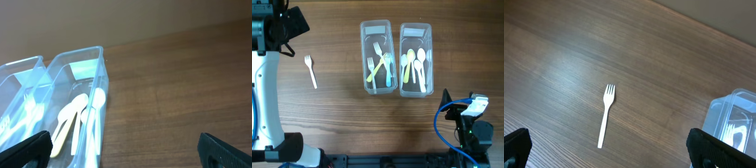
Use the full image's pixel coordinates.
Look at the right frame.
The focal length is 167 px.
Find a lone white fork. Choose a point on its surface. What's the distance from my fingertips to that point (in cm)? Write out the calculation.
Where the fingertips would meet: at (609, 135), depth ≈ 9.5 cm
Lone white fork: at (605, 116), depth ≈ 44.1 cm
Ahead = object depth - fingertip depth = 44.1 - 9.5 = 34.6 cm
Right of the fingertips ≈ -1.4 cm
Down from the fingertips ≈ 6.9 cm
Distance = sqrt(ahead^2 + right^2 + down^2) = sqrt(34.6^2 + (-1.4)^2 + 6.9^2) = 35.3 cm
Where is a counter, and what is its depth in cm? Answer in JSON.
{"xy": [677, 61], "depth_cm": 48.0}
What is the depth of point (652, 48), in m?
0.492
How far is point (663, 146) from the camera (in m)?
0.425
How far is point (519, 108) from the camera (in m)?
0.455
